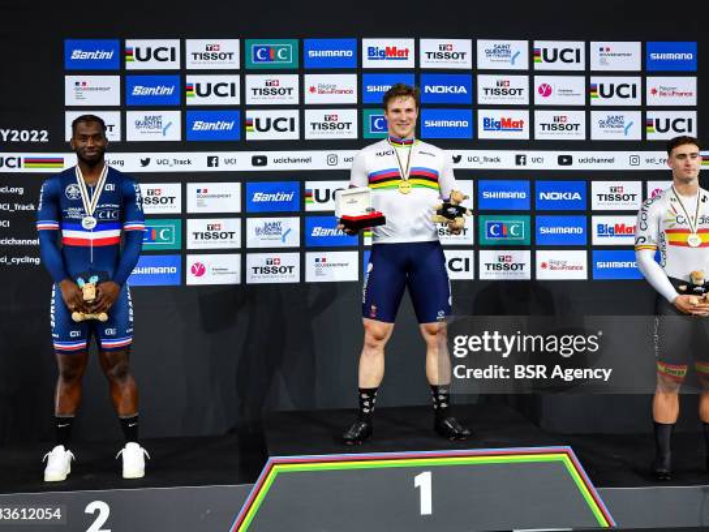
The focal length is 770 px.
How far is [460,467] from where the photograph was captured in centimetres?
342

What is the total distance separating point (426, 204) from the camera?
3.68 meters

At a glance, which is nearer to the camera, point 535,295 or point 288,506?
point 288,506

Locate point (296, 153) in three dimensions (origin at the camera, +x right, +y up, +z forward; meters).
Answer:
(-0.36, 0.70, 4.77)

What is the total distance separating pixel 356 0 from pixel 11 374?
311 cm

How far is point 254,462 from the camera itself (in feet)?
13.7

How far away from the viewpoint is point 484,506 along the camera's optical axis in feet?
11.1

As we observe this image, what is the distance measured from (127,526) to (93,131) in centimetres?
176

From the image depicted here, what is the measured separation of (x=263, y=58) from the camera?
474cm

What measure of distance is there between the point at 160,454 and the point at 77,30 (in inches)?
101

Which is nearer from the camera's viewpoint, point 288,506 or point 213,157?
point 288,506

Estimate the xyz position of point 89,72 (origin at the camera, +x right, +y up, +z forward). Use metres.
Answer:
(-1.59, 1.16, 4.67)

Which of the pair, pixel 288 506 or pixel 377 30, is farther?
pixel 377 30

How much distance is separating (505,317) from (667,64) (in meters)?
1.99

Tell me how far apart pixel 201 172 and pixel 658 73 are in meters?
2.96

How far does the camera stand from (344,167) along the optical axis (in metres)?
4.80

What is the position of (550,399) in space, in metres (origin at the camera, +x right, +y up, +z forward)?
(1.27, -0.87, 5.00)

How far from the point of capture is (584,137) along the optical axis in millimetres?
4888

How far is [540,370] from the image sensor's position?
3.45 metres

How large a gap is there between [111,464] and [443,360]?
1.71 meters

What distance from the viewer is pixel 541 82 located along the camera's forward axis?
4861 mm
